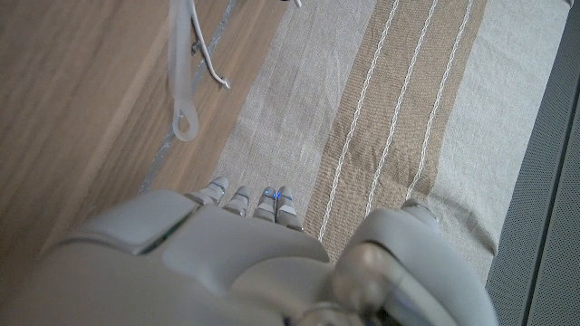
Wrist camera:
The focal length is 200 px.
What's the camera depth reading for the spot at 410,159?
Maybe 56 cm.
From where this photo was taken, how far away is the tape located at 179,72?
I'd say 19 cm.
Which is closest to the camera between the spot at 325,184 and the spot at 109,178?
The spot at 109,178 is nearer the lens.
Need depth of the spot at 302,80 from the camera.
Depth: 53 cm.
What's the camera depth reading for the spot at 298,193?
Depth: 52 cm.
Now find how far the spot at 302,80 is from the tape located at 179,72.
roughly 39 cm
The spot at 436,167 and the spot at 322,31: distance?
Best guess: 47 cm.
